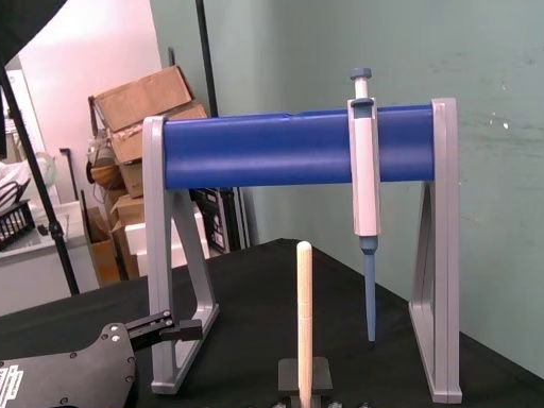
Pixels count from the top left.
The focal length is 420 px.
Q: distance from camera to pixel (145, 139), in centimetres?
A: 41.5 centimetres
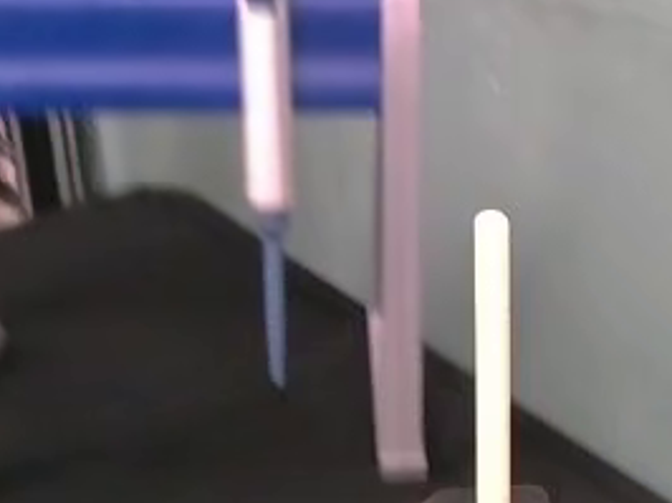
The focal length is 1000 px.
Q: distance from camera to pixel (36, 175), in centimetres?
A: 177.9 centimetres
